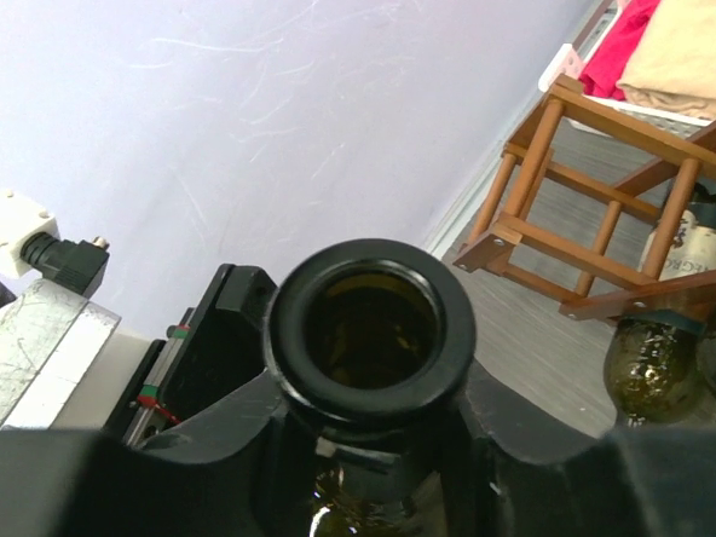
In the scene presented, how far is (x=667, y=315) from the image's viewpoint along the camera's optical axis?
0.37 meters

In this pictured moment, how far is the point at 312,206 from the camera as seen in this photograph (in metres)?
0.67

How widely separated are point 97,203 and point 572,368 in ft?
1.67

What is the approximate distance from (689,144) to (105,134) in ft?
1.67

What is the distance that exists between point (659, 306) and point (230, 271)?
0.918 feet

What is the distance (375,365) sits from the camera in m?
0.11

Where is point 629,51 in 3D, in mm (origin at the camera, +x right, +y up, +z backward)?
(291, 232, -545)

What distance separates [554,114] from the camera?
37.0cm

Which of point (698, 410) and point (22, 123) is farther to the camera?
point (22, 123)

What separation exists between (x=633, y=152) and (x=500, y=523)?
0.61m

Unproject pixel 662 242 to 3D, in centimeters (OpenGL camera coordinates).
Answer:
(21.0, 1.8, -34.8)

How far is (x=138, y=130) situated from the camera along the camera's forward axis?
535 mm

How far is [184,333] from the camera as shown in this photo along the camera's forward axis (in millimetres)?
196

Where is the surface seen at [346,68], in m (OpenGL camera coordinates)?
(-0.012, 0.231, -0.610)

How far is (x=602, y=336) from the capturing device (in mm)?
506

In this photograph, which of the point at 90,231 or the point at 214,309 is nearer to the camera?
the point at 214,309

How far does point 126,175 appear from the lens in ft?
1.80

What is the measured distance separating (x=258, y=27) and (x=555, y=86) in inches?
12.72

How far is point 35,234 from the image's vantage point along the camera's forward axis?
0.15 m

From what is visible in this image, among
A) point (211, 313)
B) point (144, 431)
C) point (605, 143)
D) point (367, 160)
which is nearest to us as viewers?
point (144, 431)

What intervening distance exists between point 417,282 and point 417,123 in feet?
2.09

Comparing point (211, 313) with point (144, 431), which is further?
point (211, 313)

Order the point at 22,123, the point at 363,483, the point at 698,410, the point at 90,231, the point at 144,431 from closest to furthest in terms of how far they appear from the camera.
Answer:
the point at 363,483
the point at 144,431
the point at 698,410
the point at 22,123
the point at 90,231
